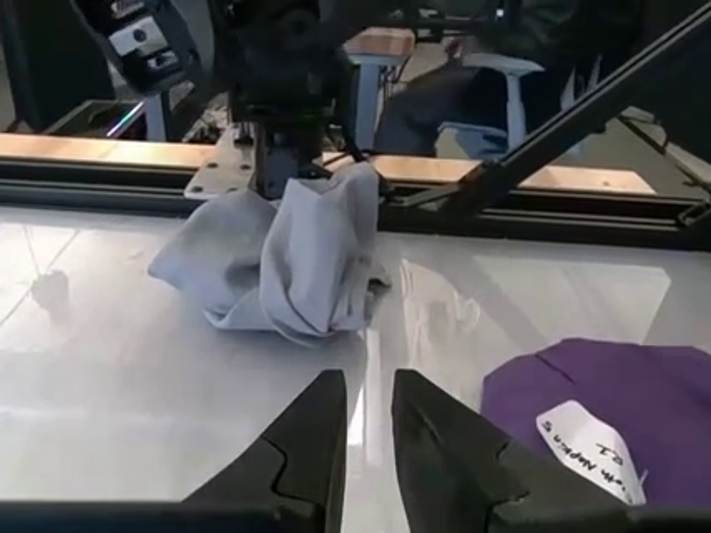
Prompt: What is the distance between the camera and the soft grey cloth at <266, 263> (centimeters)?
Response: 29.1 cm

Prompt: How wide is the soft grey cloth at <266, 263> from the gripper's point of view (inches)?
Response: 4.5 in

